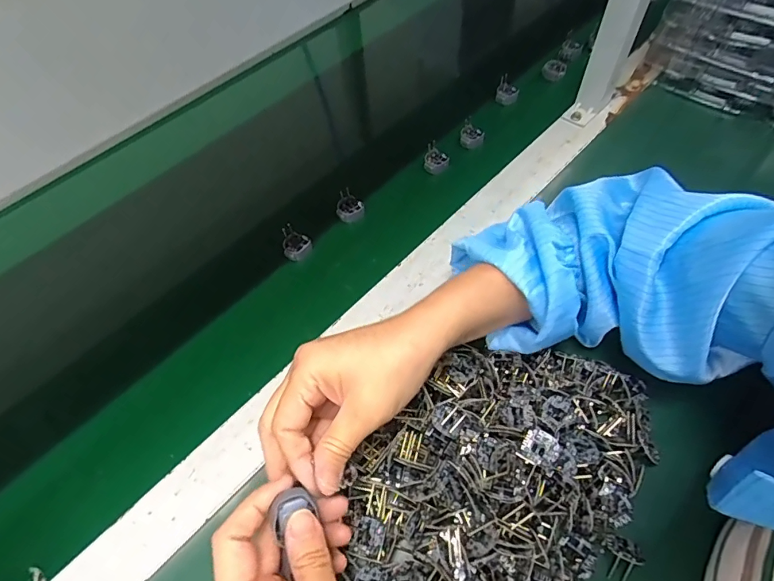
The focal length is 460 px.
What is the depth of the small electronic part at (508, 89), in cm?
57.8
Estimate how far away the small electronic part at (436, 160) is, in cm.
52.2
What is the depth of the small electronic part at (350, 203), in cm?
49.6
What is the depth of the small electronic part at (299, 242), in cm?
46.8
